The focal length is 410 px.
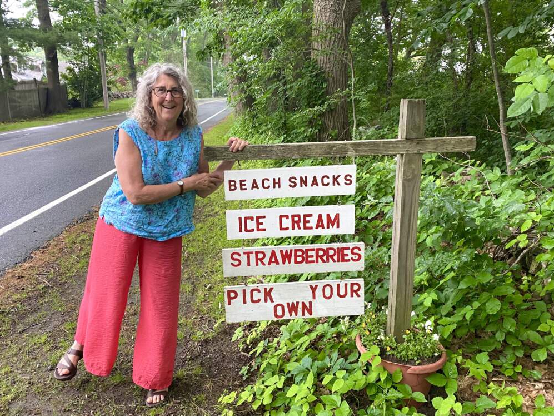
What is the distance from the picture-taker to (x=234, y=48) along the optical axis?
22.9 feet

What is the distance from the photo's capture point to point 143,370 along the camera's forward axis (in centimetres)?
257

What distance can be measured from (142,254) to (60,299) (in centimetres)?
167

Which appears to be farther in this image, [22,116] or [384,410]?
[22,116]

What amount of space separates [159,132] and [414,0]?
22.4 feet

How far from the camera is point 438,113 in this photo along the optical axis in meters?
6.67

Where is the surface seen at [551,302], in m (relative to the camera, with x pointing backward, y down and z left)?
(-2.70, 0.62, -1.82)

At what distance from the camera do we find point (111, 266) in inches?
95.8

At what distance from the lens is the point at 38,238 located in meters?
4.83

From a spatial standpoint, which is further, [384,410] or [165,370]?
[165,370]

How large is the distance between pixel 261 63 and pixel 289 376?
16.9ft

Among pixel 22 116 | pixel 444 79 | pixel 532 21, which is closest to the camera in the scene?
pixel 532 21

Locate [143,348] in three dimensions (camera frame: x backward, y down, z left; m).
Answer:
(-2.58, 0.89, 0.85)

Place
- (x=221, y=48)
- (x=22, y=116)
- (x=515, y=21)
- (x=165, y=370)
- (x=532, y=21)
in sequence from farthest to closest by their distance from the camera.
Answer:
(x=22, y=116) > (x=221, y=48) > (x=515, y=21) > (x=532, y=21) > (x=165, y=370)

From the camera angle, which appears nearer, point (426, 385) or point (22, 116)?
point (426, 385)

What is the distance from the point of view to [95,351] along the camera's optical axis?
2552mm

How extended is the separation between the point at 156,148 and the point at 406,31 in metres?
7.43

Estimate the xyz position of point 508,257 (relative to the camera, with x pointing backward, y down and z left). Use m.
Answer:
(-3.10, 0.37, -1.76)

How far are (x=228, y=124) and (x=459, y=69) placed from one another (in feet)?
35.3

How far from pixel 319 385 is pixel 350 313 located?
1.58ft

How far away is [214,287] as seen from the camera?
388 cm

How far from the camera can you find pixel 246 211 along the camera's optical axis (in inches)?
92.7

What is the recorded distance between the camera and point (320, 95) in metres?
5.73
